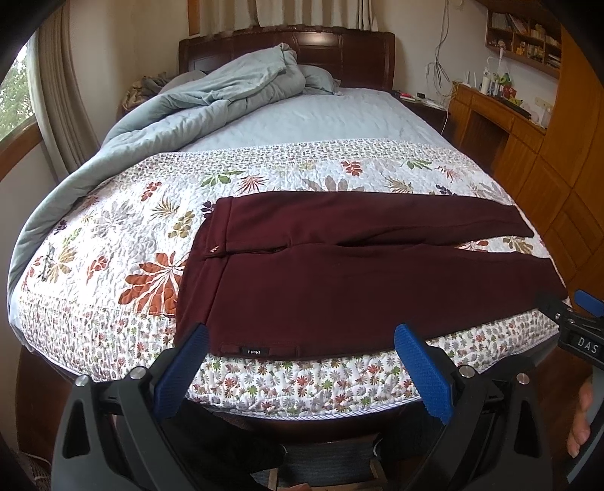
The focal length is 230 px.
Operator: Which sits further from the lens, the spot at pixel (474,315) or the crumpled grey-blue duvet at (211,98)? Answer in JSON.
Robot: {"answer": "crumpled grey-blue duvet at (211,98)"}
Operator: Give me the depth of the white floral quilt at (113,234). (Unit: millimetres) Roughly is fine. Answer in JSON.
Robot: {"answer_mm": 440}
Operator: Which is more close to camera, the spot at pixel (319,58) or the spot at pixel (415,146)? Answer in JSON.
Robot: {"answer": "spot at pixel (415,146)"}
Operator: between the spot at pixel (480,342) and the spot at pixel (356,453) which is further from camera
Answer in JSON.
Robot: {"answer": "spot at pixel (356,453)"}
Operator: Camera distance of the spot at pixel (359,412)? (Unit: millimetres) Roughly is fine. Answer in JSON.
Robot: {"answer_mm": 267}
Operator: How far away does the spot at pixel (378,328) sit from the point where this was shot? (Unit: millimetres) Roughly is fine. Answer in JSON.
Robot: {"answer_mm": 311}
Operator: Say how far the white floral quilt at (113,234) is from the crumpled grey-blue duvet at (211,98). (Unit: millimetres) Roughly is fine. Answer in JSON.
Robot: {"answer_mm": 829}
